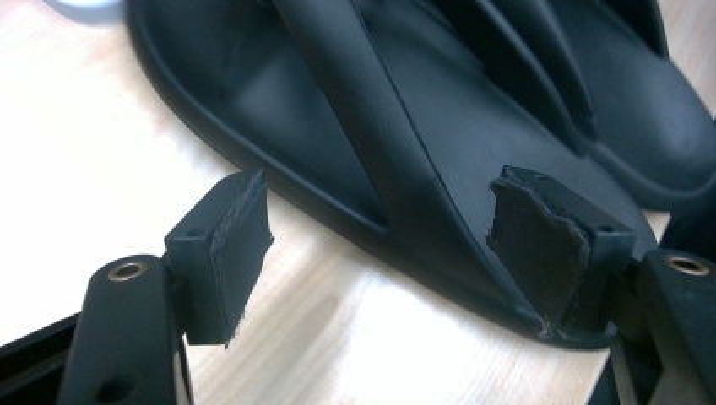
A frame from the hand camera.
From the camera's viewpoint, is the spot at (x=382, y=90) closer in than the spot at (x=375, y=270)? Yes.
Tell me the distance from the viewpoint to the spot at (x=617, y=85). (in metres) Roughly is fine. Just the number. 0.22
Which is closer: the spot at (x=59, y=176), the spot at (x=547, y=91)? spot at (x=59, y=176)
